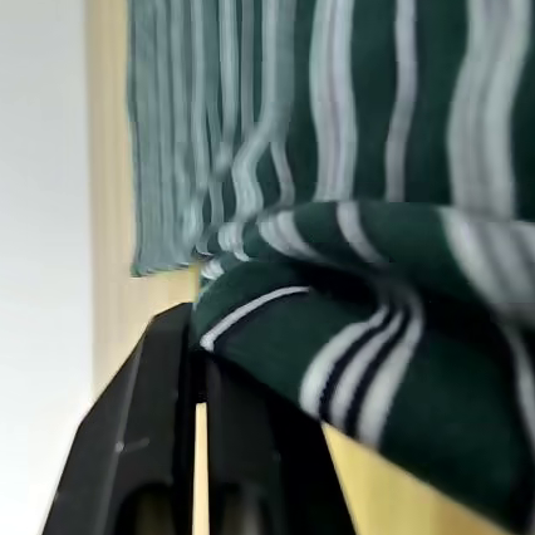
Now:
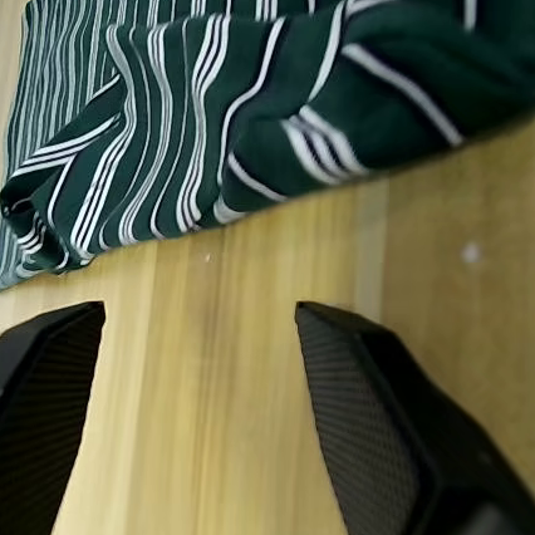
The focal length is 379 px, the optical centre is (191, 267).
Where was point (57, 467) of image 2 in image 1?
on the gripper
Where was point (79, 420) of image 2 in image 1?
on the gripper
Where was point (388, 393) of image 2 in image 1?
on the gripper
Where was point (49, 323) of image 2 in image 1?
on the gripper
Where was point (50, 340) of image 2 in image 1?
on the gripper
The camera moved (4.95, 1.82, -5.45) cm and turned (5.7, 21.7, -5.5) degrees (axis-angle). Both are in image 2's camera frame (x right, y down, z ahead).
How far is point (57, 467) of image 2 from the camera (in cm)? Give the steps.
Match in image 1: it moves with the camera, so can't triangulate
Depth by eye ≈ 7.4 cm
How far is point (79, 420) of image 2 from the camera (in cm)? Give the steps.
Match in image 1: it moves with the camera, so can't triangulate
Depth by eye ≈ 8.6 cm
